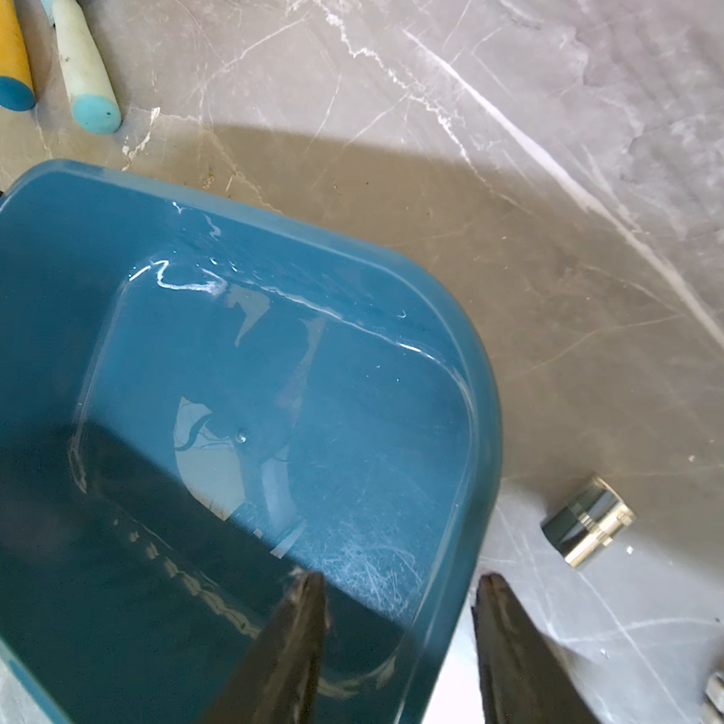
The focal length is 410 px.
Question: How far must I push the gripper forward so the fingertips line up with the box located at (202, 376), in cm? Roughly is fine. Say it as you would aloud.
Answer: Twelve centimetres.

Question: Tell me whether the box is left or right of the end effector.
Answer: Left.

